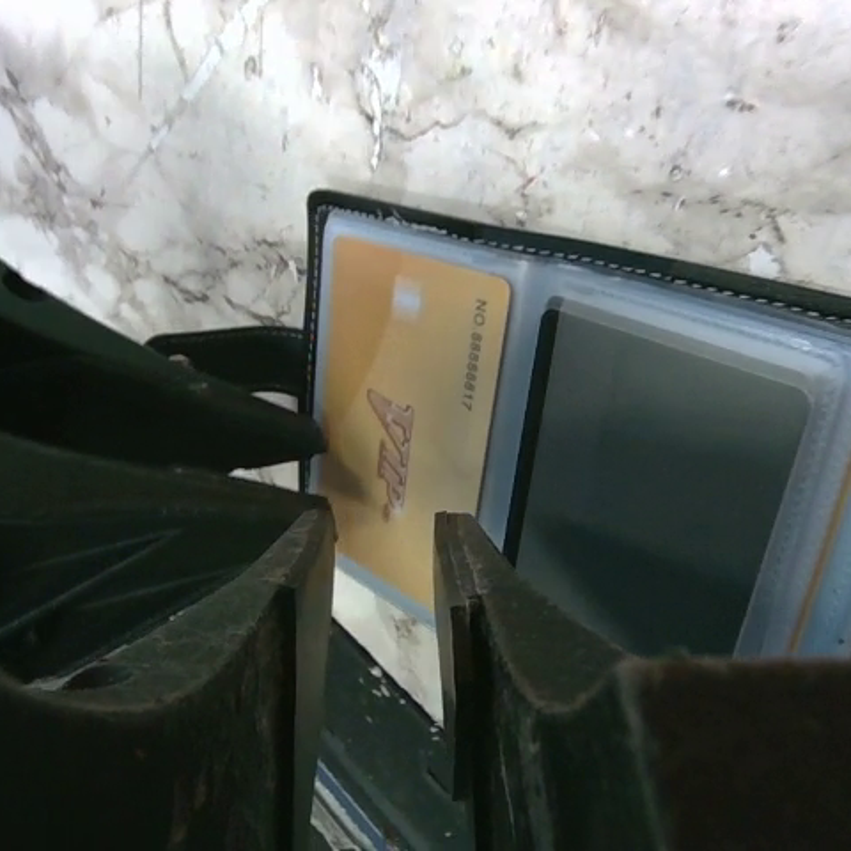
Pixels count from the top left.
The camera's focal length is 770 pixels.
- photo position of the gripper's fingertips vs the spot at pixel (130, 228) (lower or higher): lower
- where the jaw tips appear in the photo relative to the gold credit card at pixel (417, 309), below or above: below
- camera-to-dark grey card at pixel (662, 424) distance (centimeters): 13.5
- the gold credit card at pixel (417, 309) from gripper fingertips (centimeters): 5.2
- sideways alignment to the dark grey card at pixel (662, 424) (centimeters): right 4.9
